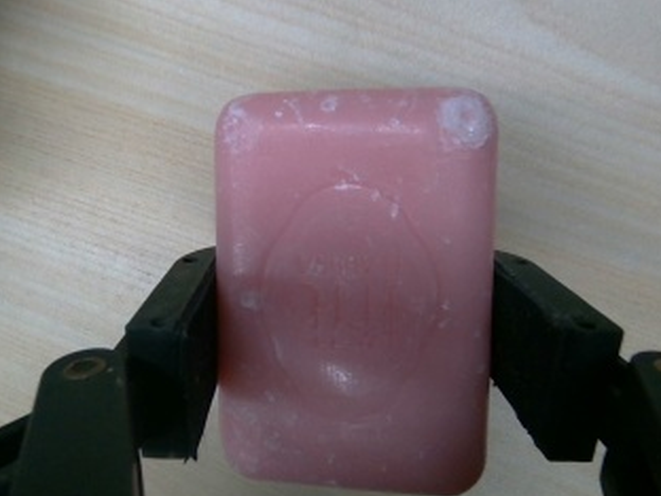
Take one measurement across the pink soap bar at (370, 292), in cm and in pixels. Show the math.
Actual size: about 4.8 cm
Edge pixels: (219, 292), (490, 292)
Apparent size = 490 - 219 = 271 px
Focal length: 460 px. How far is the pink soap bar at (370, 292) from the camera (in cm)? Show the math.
Distance = focal length * actual size / apparent size = 460 * 4.8 / 271 = 8.1 cm
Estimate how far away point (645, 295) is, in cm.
12.3
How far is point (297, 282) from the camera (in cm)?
8.1
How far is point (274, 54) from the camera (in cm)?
13.1
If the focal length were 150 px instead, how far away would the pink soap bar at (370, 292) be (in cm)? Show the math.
Distance = focal length * actual size / apparent size = 150 * 4.8 / 271 = 2.7 cm
